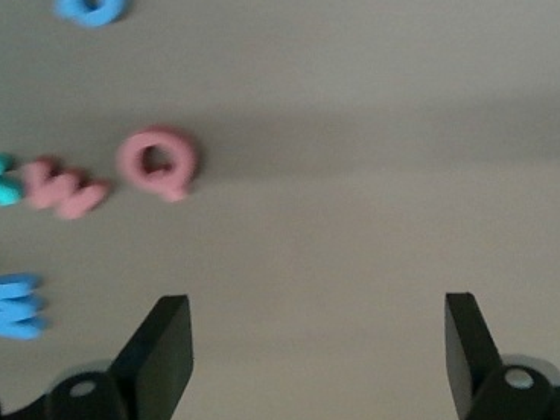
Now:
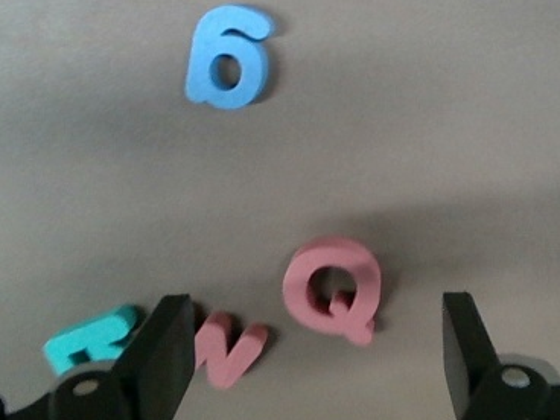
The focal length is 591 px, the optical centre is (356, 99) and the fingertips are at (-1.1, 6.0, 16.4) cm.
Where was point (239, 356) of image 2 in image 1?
[86, 199]
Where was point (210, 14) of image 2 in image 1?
out of view
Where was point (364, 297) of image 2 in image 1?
[182, 168]
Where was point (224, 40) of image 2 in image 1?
out of view
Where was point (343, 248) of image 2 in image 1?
[171, 133]
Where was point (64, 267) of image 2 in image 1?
out of view
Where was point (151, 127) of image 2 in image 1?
[21, 31]
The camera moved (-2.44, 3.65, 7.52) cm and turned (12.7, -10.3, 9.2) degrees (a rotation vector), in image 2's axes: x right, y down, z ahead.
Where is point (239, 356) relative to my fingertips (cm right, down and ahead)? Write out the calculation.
In image 1: (86, 199)
Lens distortion: small, but the point shifts too little to triangulate reliably
Depth by eye ≈ 20.3 cm
Right of the camera = (x − centre x) × depth / focal length = (239 − 356) × 20.3 / 591 = -4.0 cm
Down from the camera = (y − centre y) × depth / focal length = (356 − 99) × 20.3 / 591 = 8.8 cm
Offset = (right, down, depth) − fingertips = (-4.0, 8.8, 20.3) − (-1.1, 6.0, 16.4) = (-2.9, 2.8, 3.9) cm
Would closing now pinch that exact spot? no
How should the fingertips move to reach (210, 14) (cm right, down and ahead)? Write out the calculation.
In image 1: out of view, so can't triangulate
Depth by eye ≈ 18.0 cm
Right of the camera = (x − centre x) × depth / focal length = (210 − 356) × 18.0 / 591 = -4.4 cm
Down from the camera = (y − centre y) × depth / focal length = (14 − 99) × 18.0 / 591 = -2.6 cm
Offset = (right, down, depth) − fingertips = (-4.4, -2.6, 18.0) − (-1.1, 6.0, 16.4) = (-3.3, -8.6, 1.6) cm
Would closing now pinch that exact spot? no
